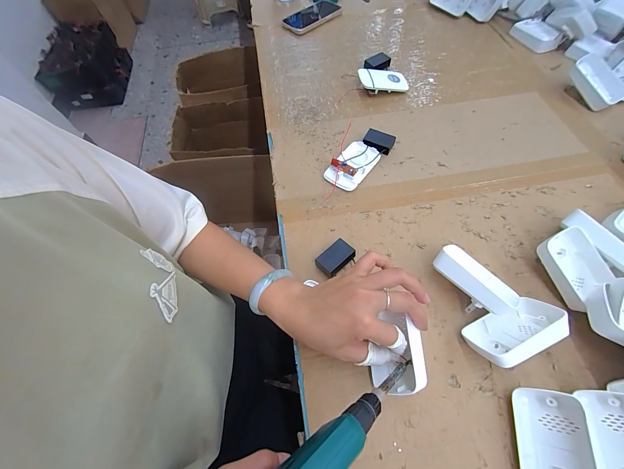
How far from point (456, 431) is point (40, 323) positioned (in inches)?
14.35

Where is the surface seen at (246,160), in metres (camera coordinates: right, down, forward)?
(-0.235, -0.267, 0.990)

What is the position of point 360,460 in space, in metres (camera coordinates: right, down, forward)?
(0.048, 0.225, 0.274)

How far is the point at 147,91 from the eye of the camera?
5.979 feet

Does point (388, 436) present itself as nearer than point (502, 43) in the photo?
Yes

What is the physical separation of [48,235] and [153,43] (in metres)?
2.511

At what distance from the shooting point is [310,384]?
0.310 metres

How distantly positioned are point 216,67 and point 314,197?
1.201 metres

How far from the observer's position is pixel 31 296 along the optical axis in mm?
160

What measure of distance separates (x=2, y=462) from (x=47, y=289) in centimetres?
8.8

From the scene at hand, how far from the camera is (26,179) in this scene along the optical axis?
0.175 meters

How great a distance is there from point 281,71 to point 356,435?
0.631 meters

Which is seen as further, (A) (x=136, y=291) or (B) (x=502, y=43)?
(B) (x=502, y=43)

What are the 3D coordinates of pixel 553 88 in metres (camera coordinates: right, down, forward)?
(0.467, -0.282, 0.532)

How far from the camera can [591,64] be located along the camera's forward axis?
0.495m

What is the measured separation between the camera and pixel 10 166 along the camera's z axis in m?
0.171

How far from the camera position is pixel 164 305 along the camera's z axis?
236 millimetres

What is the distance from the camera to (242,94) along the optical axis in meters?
1.125

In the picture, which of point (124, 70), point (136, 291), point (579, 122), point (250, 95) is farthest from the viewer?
point (124, 70)

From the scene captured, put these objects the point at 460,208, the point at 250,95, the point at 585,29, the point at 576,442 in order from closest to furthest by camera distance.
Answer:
the point at 576,442 < the point at 460,208 < the point at 585,29 < the point at 250,95

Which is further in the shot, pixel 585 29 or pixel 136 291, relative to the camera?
pixel 585 29

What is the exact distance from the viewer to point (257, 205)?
1189mm

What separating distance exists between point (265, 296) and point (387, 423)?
184 mm
